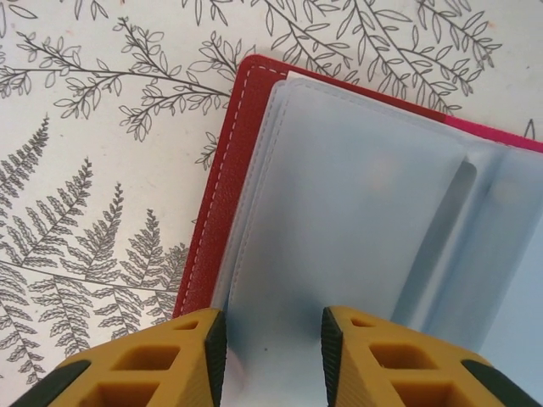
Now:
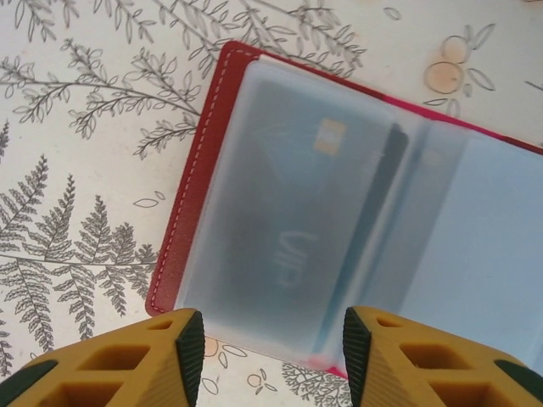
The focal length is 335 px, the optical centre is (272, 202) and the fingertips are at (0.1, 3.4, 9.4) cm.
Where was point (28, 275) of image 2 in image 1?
[66, 296]
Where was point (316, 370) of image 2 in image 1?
out of view
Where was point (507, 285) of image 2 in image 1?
out of view
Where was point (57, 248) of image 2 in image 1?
[100, 266]
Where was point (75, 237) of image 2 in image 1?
[121, 256]
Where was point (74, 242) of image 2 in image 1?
[119, 262]
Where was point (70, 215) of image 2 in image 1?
[117, 231]
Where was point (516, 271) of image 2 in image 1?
out of view
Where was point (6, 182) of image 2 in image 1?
[43, 187]
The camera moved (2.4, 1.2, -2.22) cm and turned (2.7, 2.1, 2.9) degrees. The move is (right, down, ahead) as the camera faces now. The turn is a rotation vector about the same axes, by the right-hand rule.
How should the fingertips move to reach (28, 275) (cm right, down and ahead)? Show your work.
In image 1: (66, 296)
Lens distortion: small
With the camera's turn undone = (66, 296) rotated by (-2.7, -2.1, -2.9) degrees = (51, 327)
Parallax in y = 327 − 275 = 52 px
Pixels from centre = 327 − 202 = 125 px
Depth = (focal length × move down − pixels from centre × move ahead) ÷ parallax = (335 × 1.2 − 125 × (-2.22)) ÷ 52 = (402 − (-277.5)) ÷ 52 = 679.5 ÷ 52 = 13.1 cm
Right of the camera ≈ -9.7 cm
Down from the camera ≈ 2.9 cm
From the fingertips = (right, down, depth) − fingertips = (-9.7, 2.9, 13.1) − (0.1, 3.4, 9.4) = (-9.8, -0.5, 3.7) cm
Would the fingertips close on that exact spot? no
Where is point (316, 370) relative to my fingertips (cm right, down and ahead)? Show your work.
In image 1: out of view, so can't triangulate
Depth by eye ≈ 13.1 cm
Right of the camera = (x − centre x) × depth ÷ focal length = (316 − 272) × 13.1 ÷ 335 = 1.7 cm
Down from the camera = (y − centre y) × depth ÷ focal length = (370 − 202) × 13.1 ÷ 335 = 6.6 cm
From the fingertips = (right, down, depth) − fingertips = (1.7, 6.6, 13.1) − (0.1, 3.4, 9.4) = (1.6, 3.2, 3.7) cm
Would the fingertips close on that exact spot? no
